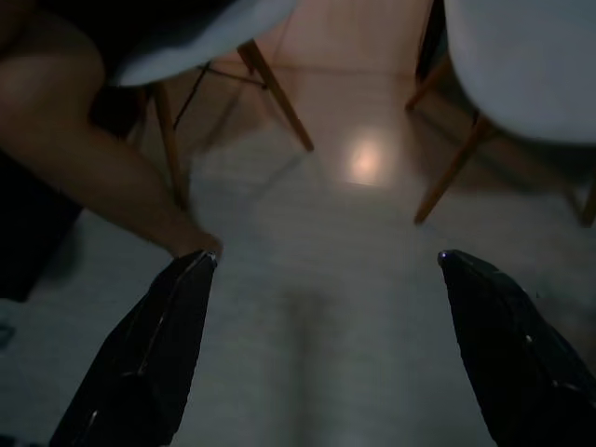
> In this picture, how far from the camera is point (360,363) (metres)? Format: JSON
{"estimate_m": 0.813}
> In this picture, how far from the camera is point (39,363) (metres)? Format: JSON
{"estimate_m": 0.856}
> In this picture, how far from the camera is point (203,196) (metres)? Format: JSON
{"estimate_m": 0.996}
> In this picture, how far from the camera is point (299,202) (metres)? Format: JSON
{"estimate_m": 0.959}
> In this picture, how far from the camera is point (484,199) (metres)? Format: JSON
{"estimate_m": 0.919}
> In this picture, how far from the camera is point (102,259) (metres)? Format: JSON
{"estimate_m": 0.949}
